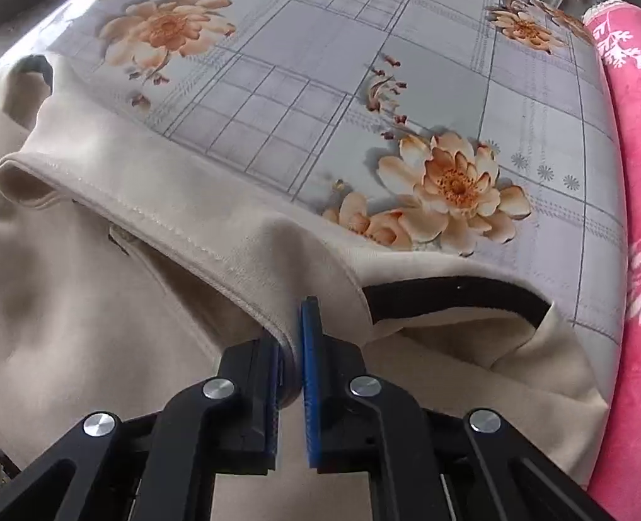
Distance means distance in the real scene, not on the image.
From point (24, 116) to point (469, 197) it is 33.4 cm.
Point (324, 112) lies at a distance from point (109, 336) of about 20.2 cm.
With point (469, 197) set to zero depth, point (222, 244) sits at -13.3 cm.
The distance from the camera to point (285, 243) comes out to 13.2 cm.
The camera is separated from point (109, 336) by 17.7 cm.
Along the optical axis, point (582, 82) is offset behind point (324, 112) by 5.6 cm.
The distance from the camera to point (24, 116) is 21.5 cm.
